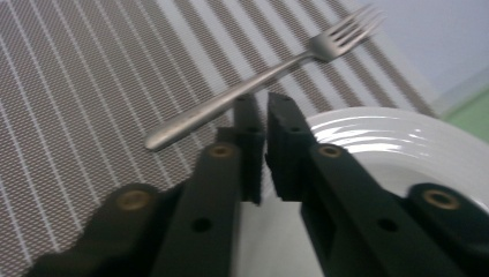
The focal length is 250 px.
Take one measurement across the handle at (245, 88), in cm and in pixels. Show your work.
Actual size ≈ 13.0 cm
Edge pixels: (145, 146), (309, 52)
Size in the image = √((309 − 145)² + (146 − 52)²) = 189 px
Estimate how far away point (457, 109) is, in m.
0.185
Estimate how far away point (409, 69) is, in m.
0.193
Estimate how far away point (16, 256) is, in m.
0.121
